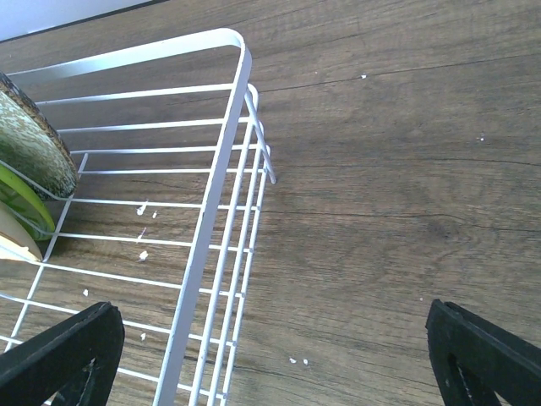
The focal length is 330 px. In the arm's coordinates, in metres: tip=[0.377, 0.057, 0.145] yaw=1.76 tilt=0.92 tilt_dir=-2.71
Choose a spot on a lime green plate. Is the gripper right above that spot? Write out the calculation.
Lime green plate: at (18, 194)
Where the gripper would land: (337, 343)
Error right in the picture ≈ -0.228 m
Error up in the picture ≈ 0.105 m
Picture right, in the arm's axes = (cos(yaw), sin(yaw)) = (cos(1.76), sin(1.76)) = (-0.188, 0.982)
Picture up, in the arm's axes = (-sin(yaw), cos(yaw)) = (-0.982, -0.188)
Move = error right × picture right + error up × picture up = -0.228 × (-0.188, 0.982) + 0.105 × (-0.982, -0.188) = (-0.060, -0.244) m
Goal = tip + move = (0.377, 0.057) + (-0.060, -0.244) = (0.317, -0.187) m
Distance to move = √((-0.060)² + (-0.244)²) = 0.251 m
Lined up (within 0.02 m)? 0.251 ≥ 0.02, so no
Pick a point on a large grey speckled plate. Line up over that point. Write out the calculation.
Large grey speckled plate: at (32, 147)
Where the gripper would land: (337, 343)
Error right in the picture ≈ -0.218 m
Error up in the picture ≈ 0.143 m
Picture right, in the arm's axes = (cos(yaw), sin(yaw)) = (cos(1.76), sin(1.76)) = (-0.188, 0.982)
Picture up, in the arm's axes = (-sin(yaw), cos(yaw)) = (-0.982, -0.188)
Move = error right × picture right + error up × picture up = -0.218 × (-0.188, 0.982) + 0.143 × (-0.982, -0.188) = (-0.099, -0.241) m
Goal = tip + move = (0.377, 0.057) + (-0.099, -0.241) = (0.278, -0.184) m
Distance to move = √((-0.099)² + (-0.241)²) = 0.261 m
Lined up before moving (within 0.02 m)? 0.261 ≥ 0.02, so no
